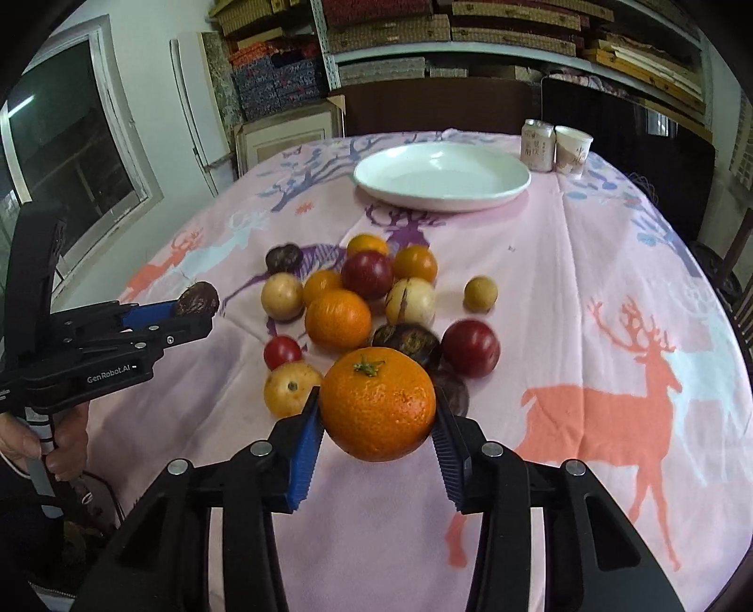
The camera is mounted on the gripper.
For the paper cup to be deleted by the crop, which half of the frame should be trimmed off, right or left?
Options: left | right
right
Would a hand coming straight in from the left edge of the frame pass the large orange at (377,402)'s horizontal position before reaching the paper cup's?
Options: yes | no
yes
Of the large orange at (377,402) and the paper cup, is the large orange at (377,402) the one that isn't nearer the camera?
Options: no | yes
no
